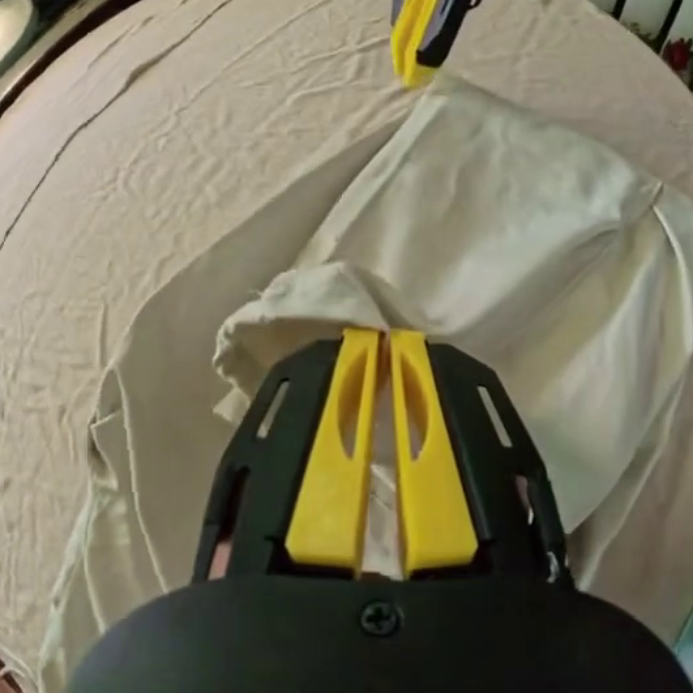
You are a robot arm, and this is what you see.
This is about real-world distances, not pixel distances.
d(point (183, 182), point (354, 26))	28.5 centimeters
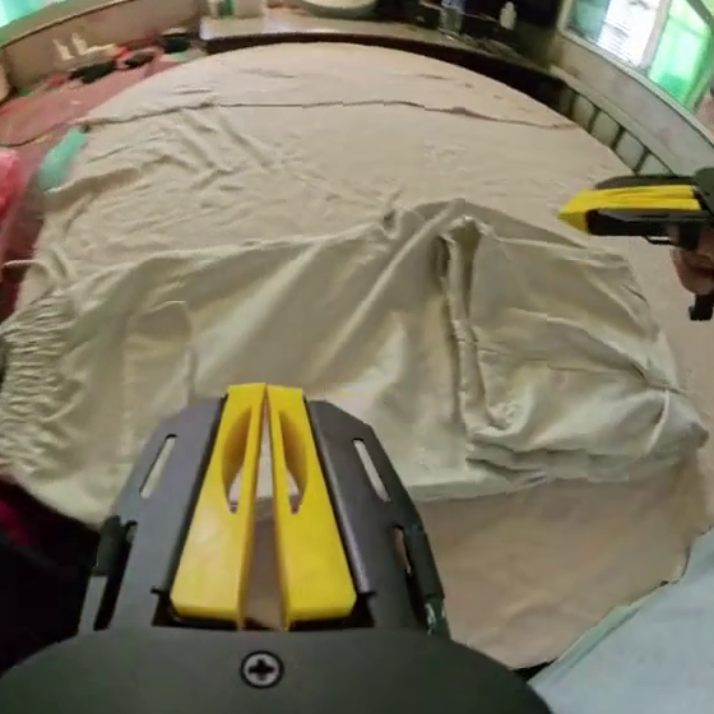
d(point (492, 515), point (553, 542))	6.9 centimeters
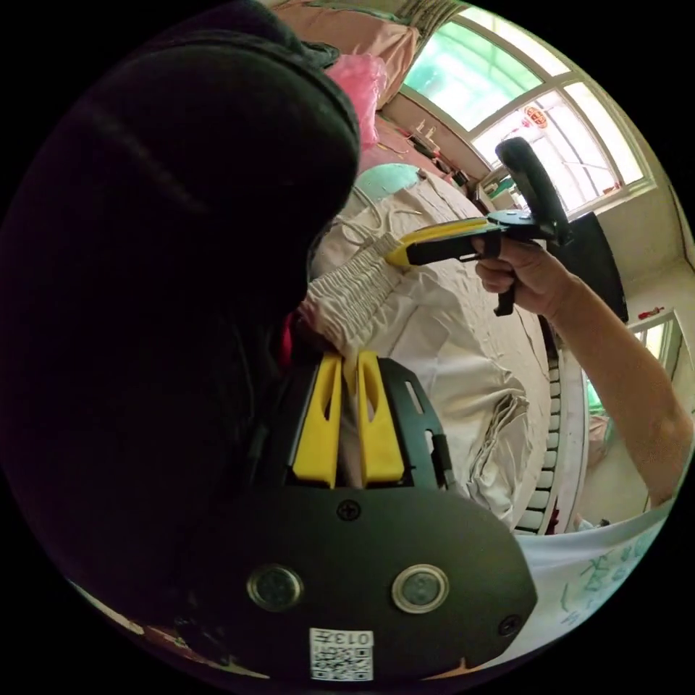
d(point (352, 505), point (478, 488))	37.6 centimeters
